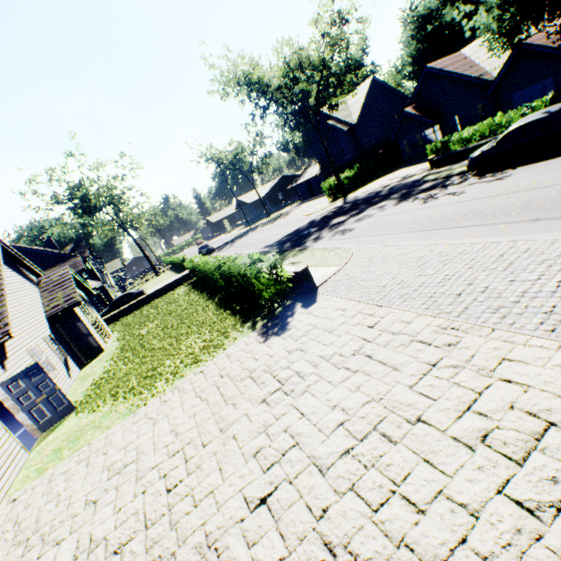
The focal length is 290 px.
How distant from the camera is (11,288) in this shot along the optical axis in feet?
44.3

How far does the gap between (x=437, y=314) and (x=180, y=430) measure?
19.7 feet

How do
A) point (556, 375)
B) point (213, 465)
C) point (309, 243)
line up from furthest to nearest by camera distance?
point (309, 243), point (213, 465), point (556, 375)

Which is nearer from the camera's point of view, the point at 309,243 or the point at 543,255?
the point at 543,255

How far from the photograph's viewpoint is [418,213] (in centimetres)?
1297

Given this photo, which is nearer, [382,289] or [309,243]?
[382,289]

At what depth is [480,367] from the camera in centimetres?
429

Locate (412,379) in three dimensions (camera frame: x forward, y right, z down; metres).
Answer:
(4.68, 2.15, 1.61)

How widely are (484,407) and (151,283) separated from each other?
155 feet

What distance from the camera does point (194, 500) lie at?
448 cm

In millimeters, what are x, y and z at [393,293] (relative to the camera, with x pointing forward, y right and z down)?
(7423, 2935, 334)

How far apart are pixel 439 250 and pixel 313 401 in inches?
237

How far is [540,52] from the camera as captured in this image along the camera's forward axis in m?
19.8

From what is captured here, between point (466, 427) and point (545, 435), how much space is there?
740mm

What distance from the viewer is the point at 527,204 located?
860cm

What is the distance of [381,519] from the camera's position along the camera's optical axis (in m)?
3.14

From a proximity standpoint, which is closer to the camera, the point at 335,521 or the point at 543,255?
the point at 335,521

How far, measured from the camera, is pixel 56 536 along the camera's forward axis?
16.8 feet

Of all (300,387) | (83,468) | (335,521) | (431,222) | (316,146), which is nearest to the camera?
(335,521)

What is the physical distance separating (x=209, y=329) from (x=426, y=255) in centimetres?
827

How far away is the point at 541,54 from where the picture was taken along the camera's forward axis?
19.7 metres

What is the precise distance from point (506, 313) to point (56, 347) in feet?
58.4

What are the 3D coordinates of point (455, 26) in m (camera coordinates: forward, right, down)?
(51.43, 31.49, -45.80)
